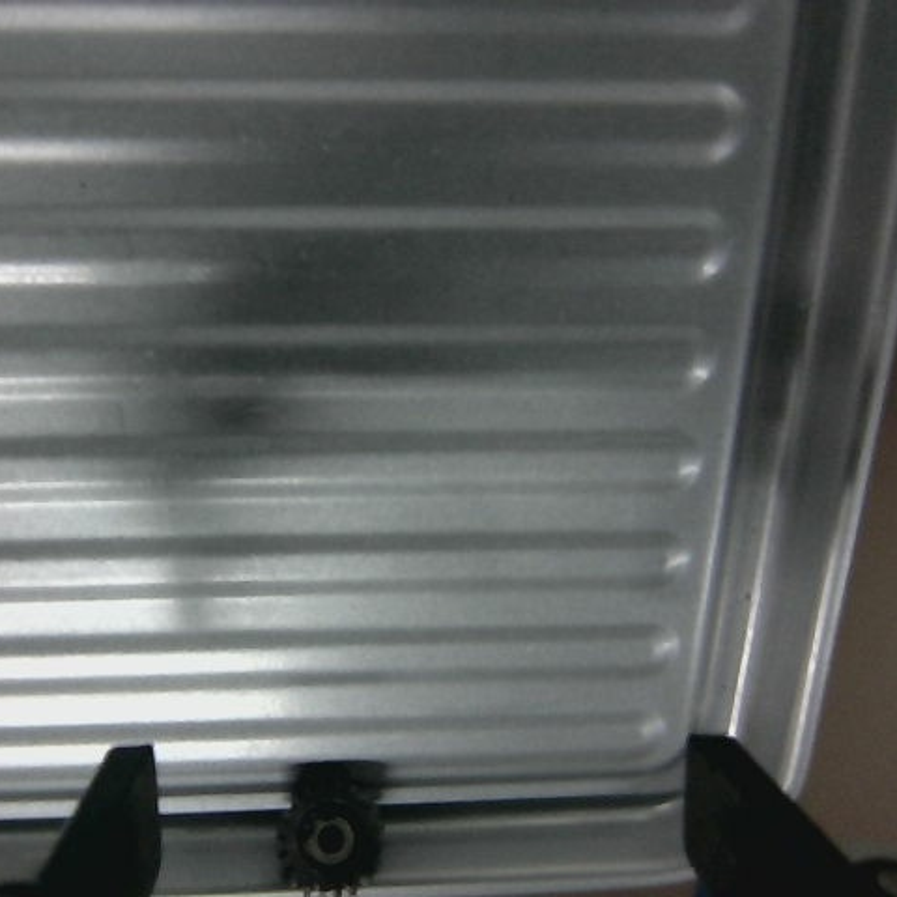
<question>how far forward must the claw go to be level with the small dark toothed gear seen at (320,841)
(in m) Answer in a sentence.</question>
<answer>Along the gripper's pointing direction, the small dark toothed gear seen at (320,841) lies ahead of the fingertips by 0.013 metres.</answer>
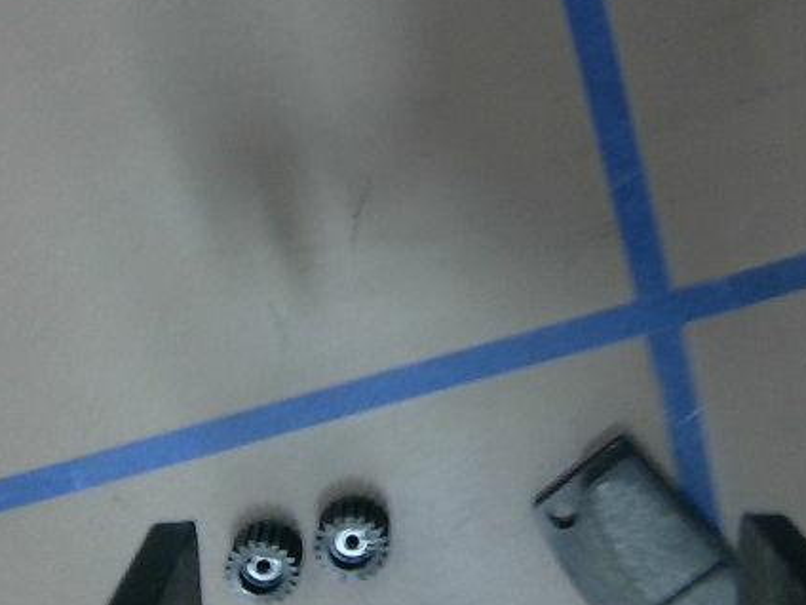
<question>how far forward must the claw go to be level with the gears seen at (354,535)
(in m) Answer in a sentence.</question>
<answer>Along the gripper's pointing direction, the gears seen at (354,535) lies ahead of the fingertips by 0.088 metres.</answer>
